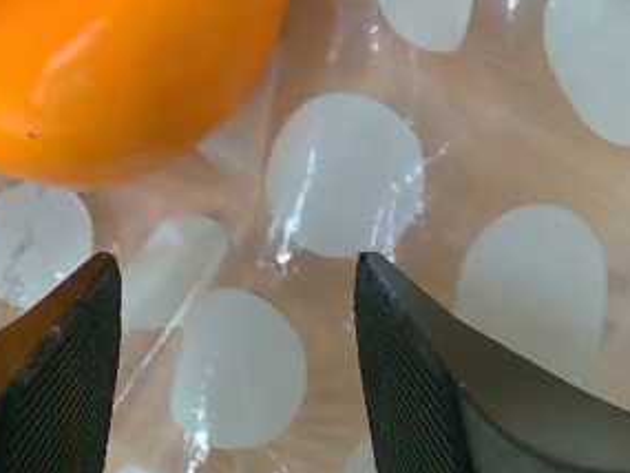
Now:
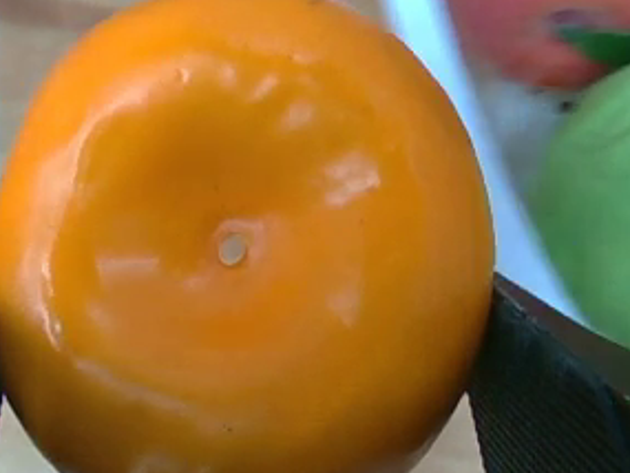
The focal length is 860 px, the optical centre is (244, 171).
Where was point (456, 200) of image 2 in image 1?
moved
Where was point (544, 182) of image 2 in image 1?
out of view
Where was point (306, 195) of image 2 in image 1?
moved
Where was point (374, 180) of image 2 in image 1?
moved
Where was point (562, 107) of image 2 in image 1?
out of view
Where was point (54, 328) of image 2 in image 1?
moved
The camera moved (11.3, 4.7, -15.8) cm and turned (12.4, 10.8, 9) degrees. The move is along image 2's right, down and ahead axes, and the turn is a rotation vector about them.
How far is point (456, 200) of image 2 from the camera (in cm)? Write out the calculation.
Same point in image 1: it moved, so can't triangulate
Estimated depth: about 12.0 cm
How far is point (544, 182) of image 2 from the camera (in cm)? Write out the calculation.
Same point in image 1: out of view, so can't triangulate
Estimated depth: about 23.1 cm
